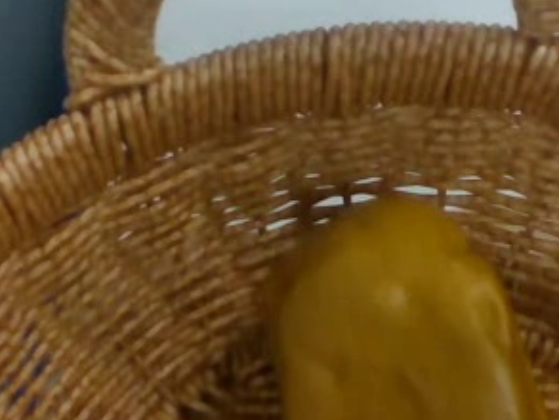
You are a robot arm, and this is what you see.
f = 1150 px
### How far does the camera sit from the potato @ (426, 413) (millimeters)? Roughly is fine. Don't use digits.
two hundred twenty millimetres

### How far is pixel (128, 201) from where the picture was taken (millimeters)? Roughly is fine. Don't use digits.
two hundred fifty-two millimetres

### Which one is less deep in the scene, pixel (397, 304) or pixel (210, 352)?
pixel (397, 304)

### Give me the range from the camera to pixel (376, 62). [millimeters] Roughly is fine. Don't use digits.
two hundred thirty-three millimetres

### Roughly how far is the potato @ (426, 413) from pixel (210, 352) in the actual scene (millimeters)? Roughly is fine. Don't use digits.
seventy-six millimetres

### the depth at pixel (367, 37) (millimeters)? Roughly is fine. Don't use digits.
two hundred thirty-one millimetres

